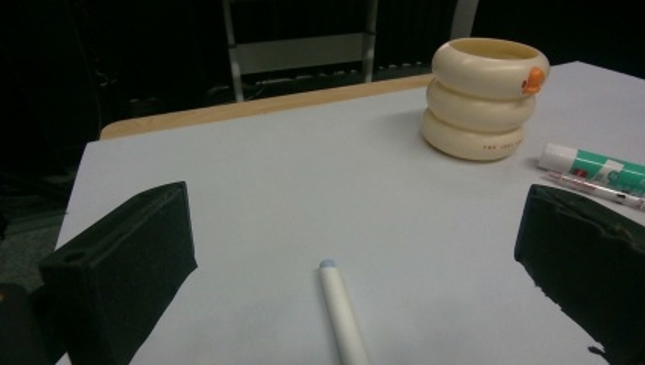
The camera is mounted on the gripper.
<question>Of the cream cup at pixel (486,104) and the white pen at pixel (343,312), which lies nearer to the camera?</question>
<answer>Should be the white pen.</answer>
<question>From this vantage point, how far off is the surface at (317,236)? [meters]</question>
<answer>0.247 m from the camera.</answer>
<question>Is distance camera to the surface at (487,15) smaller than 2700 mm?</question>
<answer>Yes</answer>
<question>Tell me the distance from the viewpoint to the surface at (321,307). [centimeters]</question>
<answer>The camera is 20.0 cm from the surface at (321,307).</answer>
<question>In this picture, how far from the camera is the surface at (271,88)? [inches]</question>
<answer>It's 82.0 in away.</answer>
